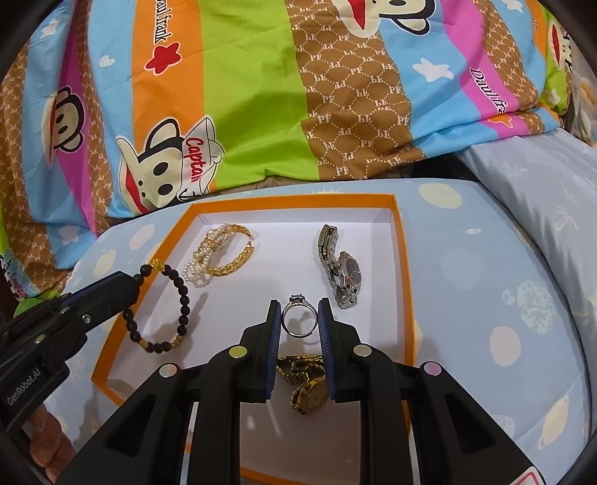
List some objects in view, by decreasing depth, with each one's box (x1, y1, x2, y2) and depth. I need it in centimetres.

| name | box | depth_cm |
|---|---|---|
| gold bracelet | [206, 224, 254, 276] | 19.3 |
| white pearl bracelet | [183, 223, 233, 287] | 19.1 |
| silver wristwatch | [318, 225, 362, 309] | 15.2 |
| gold wristwatch | [276, 354, 329, 414] | 11.5 |
| white orange box | [92, 194, 415, 485] | 9.5 |

